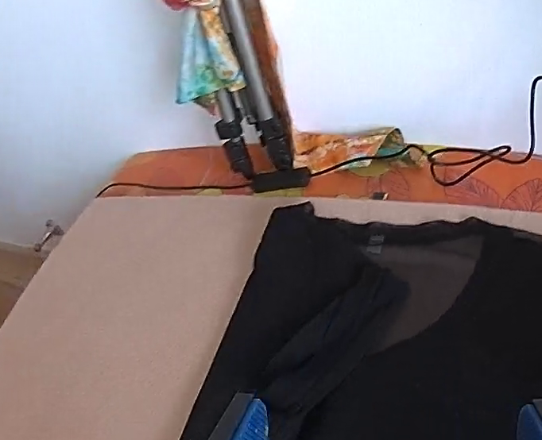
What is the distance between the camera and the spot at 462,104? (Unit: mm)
449 millimeters.

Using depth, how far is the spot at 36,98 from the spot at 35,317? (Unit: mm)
408 millimeters.

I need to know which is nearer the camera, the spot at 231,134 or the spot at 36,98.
The spot at 231,134.

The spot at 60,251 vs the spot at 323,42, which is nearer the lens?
The spot at 323,42.

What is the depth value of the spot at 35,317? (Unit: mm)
538 millimeters.

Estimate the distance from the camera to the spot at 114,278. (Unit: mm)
525 millimeters.

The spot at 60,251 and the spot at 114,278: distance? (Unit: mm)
148 millimeters.

